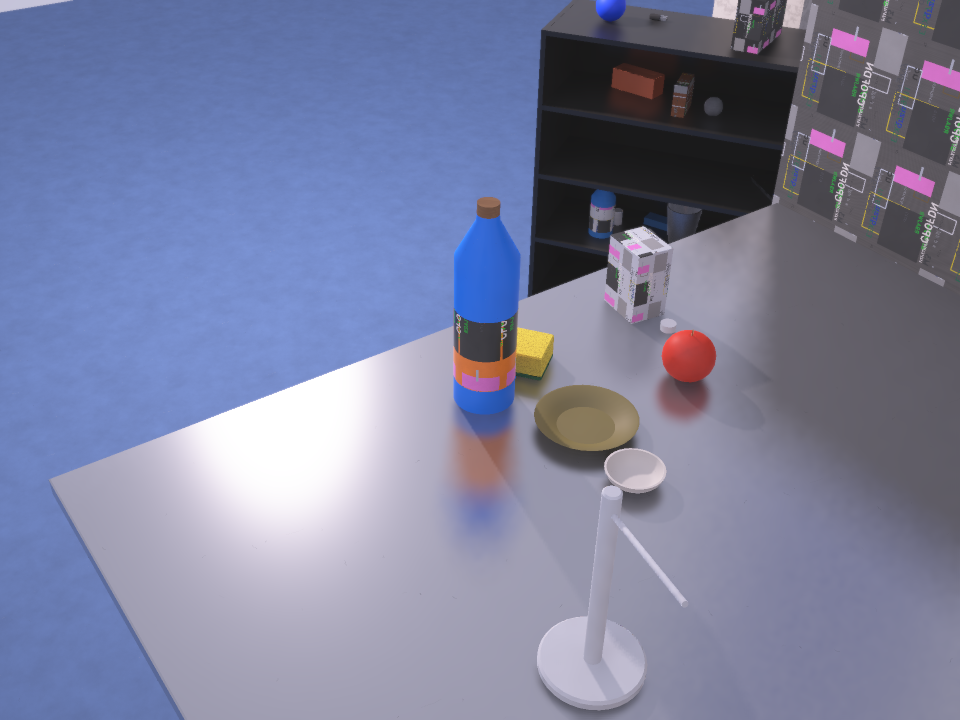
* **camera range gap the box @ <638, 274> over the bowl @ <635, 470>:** 24 cm.
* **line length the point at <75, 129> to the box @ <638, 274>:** 305 cm.
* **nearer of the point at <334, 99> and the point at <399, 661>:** The point at <399, 661>.
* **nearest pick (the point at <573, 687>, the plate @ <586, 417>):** The point at <573, 687>.
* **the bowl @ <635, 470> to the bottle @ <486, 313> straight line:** 29 cm.
